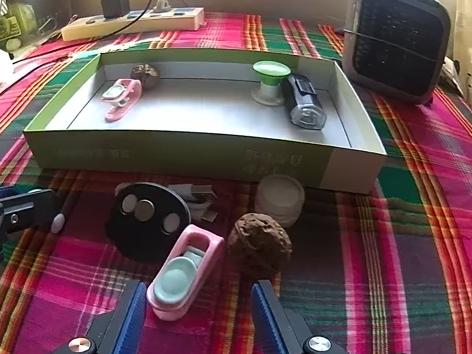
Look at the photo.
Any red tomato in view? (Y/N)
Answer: N
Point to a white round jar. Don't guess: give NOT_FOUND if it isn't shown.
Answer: (x=280, y=194)
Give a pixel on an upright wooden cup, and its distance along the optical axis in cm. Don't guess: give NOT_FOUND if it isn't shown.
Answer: NOT_FOUND
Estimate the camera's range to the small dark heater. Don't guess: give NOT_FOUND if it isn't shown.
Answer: approx. 20.9 cm
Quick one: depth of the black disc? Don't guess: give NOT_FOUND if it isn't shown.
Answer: approx. 14.6 cm
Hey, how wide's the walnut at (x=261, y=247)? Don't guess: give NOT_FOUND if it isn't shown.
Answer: approx. 3.1 cm
